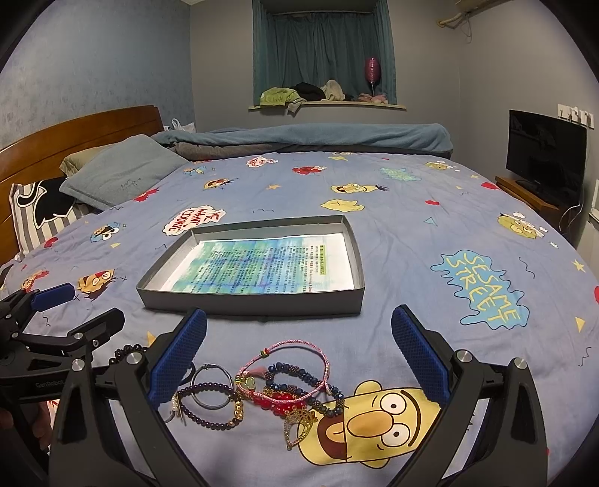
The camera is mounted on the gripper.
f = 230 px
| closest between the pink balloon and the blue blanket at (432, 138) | The blue blanket. |
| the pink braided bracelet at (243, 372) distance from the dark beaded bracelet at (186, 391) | 0.065 m. |
